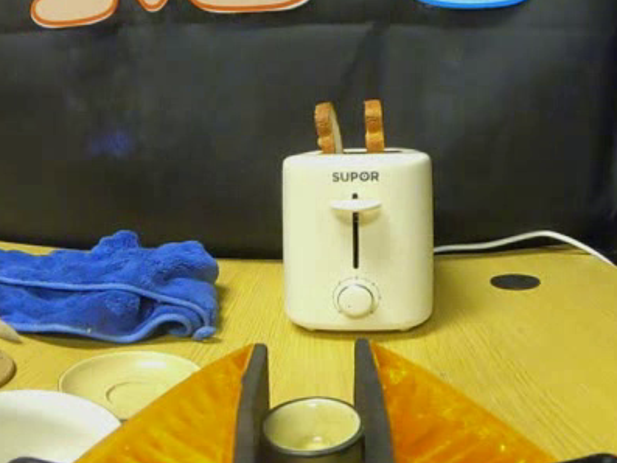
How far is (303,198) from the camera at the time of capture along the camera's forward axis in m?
0.406

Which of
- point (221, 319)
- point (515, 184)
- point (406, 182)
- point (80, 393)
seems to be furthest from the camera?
point (515, 184)

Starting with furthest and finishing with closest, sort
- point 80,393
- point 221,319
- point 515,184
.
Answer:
point 515,184 → point 221,319 → point 80,393

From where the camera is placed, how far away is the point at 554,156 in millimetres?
574

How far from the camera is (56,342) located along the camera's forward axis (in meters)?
0.373

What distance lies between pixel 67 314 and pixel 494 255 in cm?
51.5

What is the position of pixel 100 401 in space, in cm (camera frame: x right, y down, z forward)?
(-12.9, 12.8, 28.3)

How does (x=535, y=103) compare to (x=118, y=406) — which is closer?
(x=118, y=406)

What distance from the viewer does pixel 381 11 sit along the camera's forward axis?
0.544 metres

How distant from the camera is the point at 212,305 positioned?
1.498 feet

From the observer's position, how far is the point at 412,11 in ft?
1.775

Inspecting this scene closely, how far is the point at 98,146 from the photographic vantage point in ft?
2.005

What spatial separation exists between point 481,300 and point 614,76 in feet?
1.205

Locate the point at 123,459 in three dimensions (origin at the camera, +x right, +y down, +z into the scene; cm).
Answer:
(-3.6, 5.4, 8.7)

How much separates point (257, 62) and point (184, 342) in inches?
14.88

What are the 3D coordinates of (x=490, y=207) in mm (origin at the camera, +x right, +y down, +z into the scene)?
(233, -29, 613)

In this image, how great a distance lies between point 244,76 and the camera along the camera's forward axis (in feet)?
1.887

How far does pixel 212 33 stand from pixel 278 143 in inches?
6.98

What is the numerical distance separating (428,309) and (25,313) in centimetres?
35.6

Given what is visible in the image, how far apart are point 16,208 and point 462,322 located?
612mm

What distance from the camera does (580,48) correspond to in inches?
20.47

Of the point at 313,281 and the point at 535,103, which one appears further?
the point at 535,103

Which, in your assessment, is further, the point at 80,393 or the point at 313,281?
the point at 313,281
